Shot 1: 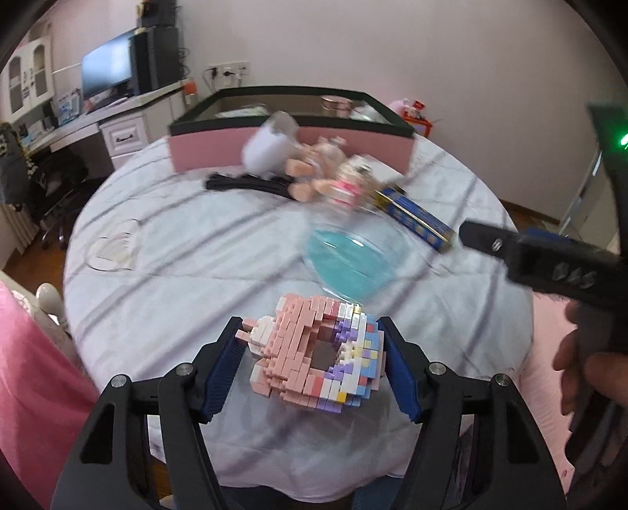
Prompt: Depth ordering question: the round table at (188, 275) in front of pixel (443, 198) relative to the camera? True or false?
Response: true

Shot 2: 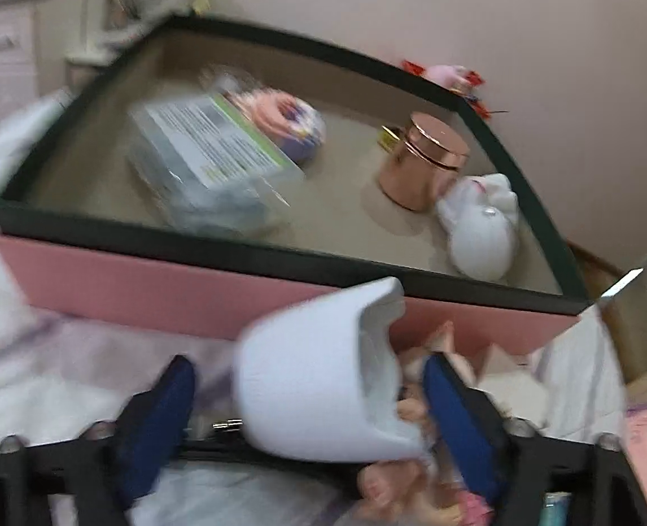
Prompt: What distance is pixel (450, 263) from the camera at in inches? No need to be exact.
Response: 8

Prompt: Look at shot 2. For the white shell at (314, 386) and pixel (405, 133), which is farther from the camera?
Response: pixel (405, 133)

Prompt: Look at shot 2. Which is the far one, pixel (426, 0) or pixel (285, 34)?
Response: pixel (426, 0)

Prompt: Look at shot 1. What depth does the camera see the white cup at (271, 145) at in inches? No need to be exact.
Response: 7

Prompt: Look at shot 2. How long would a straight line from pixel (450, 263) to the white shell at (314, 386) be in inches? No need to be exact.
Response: 6

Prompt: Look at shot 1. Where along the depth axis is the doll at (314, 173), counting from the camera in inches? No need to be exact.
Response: 8

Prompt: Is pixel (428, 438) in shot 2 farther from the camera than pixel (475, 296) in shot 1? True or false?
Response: false

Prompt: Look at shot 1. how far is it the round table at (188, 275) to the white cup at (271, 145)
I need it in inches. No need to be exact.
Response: 5

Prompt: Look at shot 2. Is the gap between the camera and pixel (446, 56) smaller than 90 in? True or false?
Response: true

